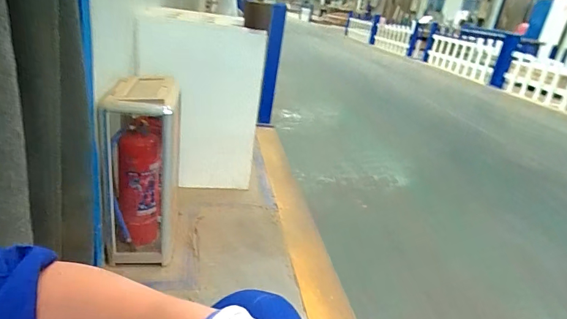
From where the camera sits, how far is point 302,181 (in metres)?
2.160

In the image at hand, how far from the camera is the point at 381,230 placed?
2.131 m

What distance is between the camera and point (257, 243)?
1633 mm

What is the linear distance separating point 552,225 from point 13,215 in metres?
2.346

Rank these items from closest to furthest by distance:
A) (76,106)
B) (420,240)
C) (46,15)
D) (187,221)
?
1. (46,15)
2. (76,106)
3. (187,221)
4. (420,240)

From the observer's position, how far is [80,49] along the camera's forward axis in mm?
854

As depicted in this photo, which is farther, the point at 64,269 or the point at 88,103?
the point at 88,103

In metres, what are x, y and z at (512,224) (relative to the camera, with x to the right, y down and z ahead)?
(1.241, 0.351, 2.075)

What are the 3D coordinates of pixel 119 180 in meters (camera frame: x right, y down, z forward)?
(-0.529, 0.069, 1.209)

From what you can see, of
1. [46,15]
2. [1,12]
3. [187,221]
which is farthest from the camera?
[187,221]

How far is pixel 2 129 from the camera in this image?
375mm

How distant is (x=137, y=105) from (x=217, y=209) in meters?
0.698

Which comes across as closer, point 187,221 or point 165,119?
point 165,119

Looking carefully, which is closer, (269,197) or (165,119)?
(165,119)

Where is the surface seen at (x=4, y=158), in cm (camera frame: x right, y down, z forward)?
(-28.7, -0.1, 38.3)

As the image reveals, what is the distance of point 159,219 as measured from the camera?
1492mm

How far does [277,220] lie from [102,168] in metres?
0.809

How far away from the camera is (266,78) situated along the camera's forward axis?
2494 mm

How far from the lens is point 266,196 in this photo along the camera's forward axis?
191.0 centimetres

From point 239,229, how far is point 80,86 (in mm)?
944

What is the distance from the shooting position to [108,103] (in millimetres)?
1119

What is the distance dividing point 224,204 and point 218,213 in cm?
5.0

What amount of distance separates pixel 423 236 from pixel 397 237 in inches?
5.70
